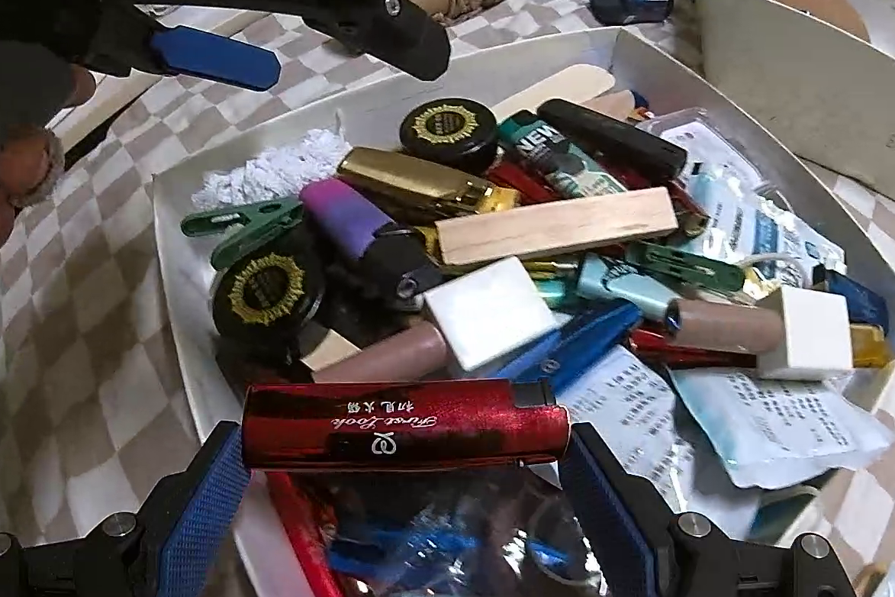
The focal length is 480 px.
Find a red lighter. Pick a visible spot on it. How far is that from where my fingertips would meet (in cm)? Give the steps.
Where the fingertips would meet: pixel (409, 436), depth ≈ 12.9 cm
Red lighter: pixel (403, 427), depth ≈ 10.3 cm
Forward = object depth - fingertip depth = 10.3 - 12.9 = -2.6 cm
Right of the fingertips ≈ -0.2 cm
Down from the fingertips ≈ -0.9 cm
Straight-line distance = √(forward² + right² + down²) = √((-2.6)² + (-0.2)² + (-0.9)²) = 2.8 cm
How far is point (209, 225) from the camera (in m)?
0.184
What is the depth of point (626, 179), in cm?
18.5
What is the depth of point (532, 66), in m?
0.251
